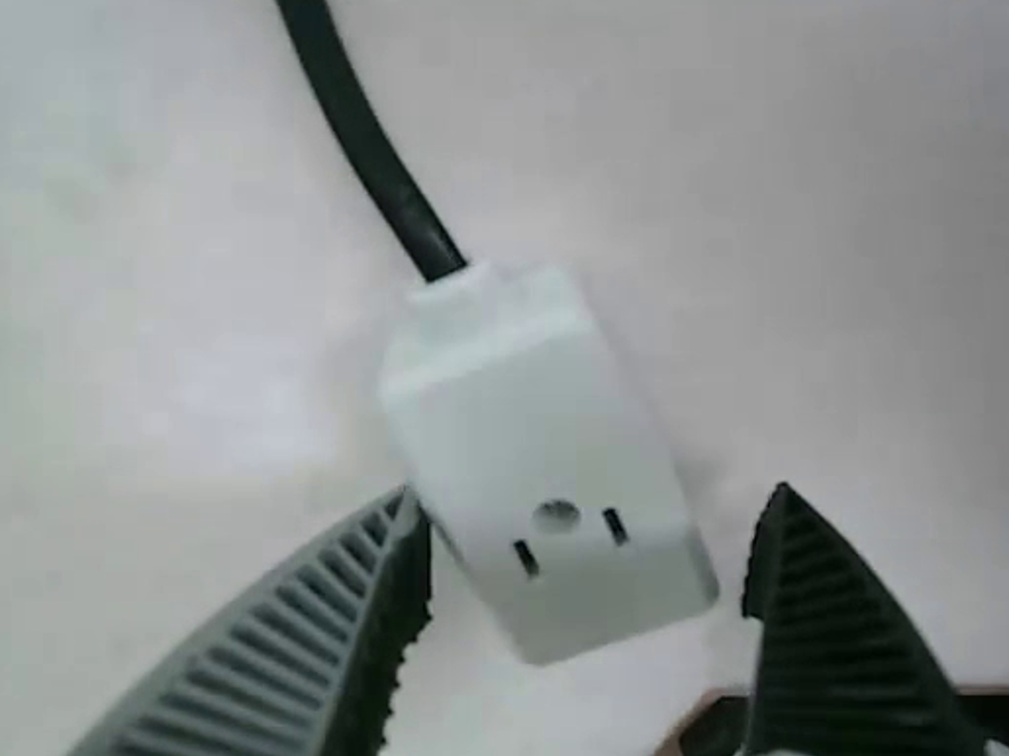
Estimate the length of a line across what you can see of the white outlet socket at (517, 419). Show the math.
Physical span ≈ 5.6 cm
Edges: (445, 276), (626, 637)
Span in pixels = √((626 − 445)² + (637 − 276)²) = 404 px
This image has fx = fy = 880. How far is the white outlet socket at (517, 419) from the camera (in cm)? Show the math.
Distance from the camera = focal length × physical span ÷ span in pixels = 880 × 5.6 ÷ 404 = 12.2 cm
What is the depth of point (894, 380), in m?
0.12
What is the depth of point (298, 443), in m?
0.13
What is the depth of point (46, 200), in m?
0.11
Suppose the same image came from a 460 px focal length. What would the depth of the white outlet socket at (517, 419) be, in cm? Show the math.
Distance from the camera = focal length × physical span ÷ span in pixels = 460 × 5.6 ÷ 404 = 6.4 cm
